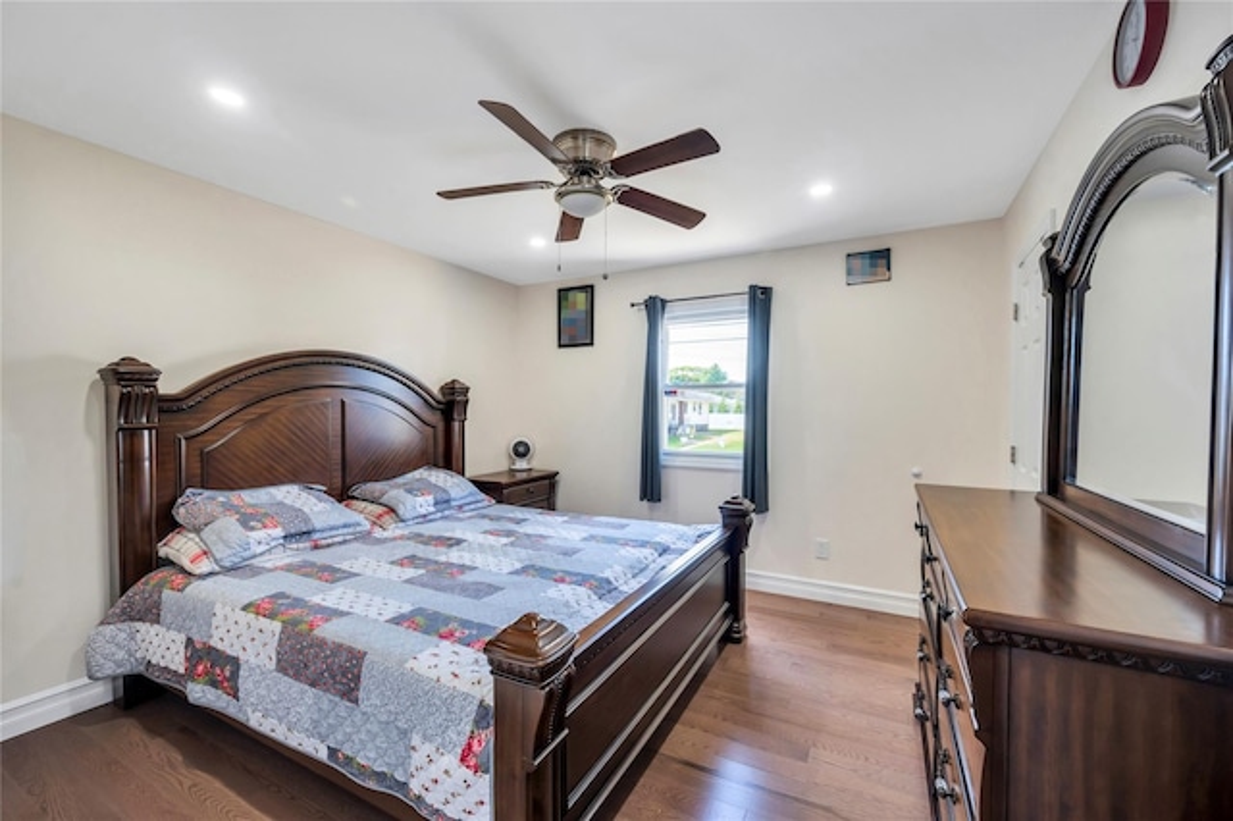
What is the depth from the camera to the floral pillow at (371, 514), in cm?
305.7
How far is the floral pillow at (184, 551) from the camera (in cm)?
224.0
